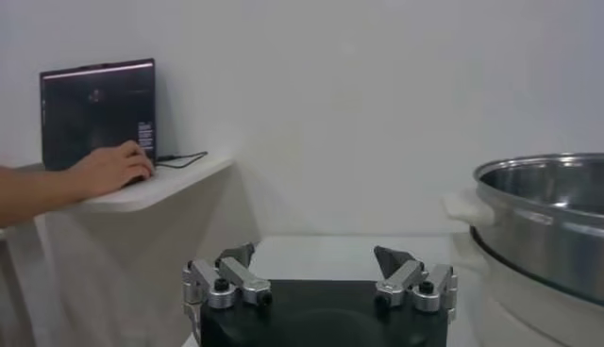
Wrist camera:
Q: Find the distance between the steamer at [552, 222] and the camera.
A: Roughly 26.6 centimeters from the viewpoint.
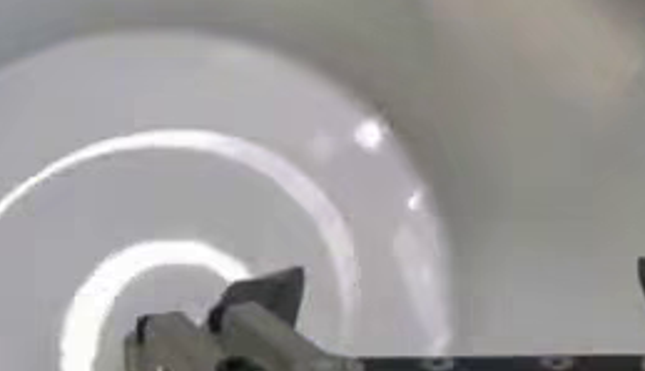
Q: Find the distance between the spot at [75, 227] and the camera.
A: Roughly 43.8 centimeters from the viewpoint.
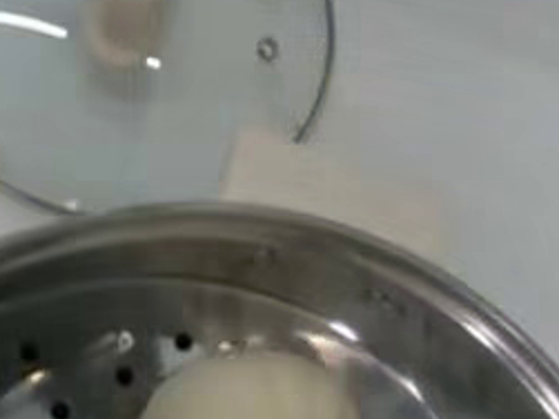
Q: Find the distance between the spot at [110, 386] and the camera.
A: Roughly 25.9 centimeters from the viewpoint.
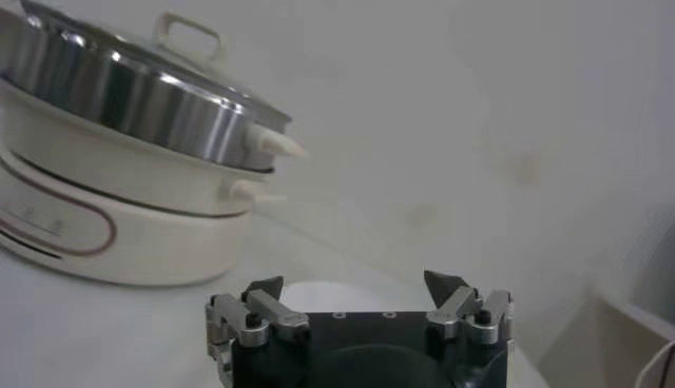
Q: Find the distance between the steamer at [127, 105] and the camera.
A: Roughly 29.1 centimeters from the viewpoint.
